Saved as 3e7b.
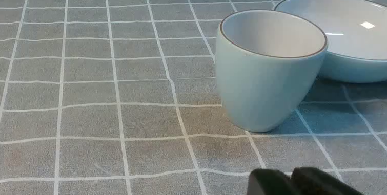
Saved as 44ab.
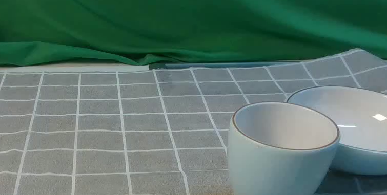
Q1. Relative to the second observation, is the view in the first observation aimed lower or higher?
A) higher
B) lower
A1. B

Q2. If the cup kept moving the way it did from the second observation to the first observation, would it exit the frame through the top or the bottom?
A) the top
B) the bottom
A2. A

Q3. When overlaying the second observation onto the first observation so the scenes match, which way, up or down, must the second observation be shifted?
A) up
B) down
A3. A

